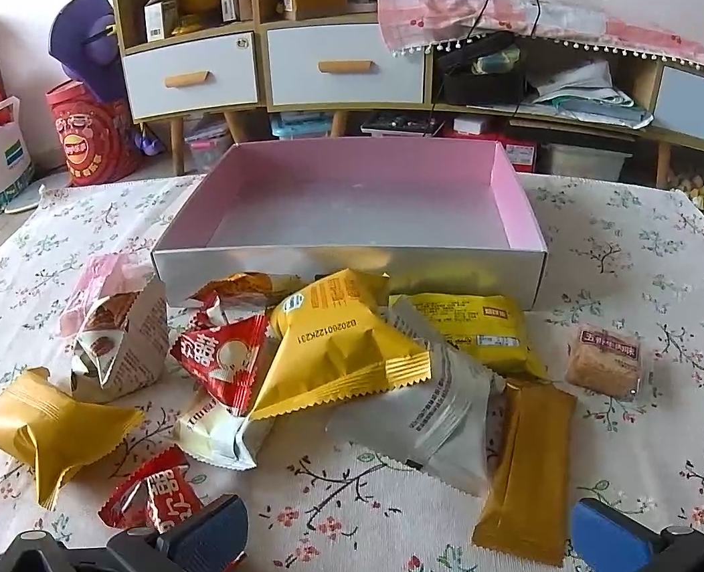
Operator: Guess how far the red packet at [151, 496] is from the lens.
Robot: Estimated at 18.0 cm.
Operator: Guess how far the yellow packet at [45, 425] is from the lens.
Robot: Estimated at 20.7 cm.
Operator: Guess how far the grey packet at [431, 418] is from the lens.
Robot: Estimated at 19.4 cm.
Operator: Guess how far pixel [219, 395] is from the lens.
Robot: Estimated at 23.1 cm.
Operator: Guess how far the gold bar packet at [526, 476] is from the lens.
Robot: Estimated at 19.8 cm.
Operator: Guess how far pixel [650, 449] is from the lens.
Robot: Estimated at 21.4 cm.
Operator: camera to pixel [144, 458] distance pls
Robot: It's roughly 23.8 cm from the lens.
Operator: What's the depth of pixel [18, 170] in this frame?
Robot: I'd say 143.9 cm.
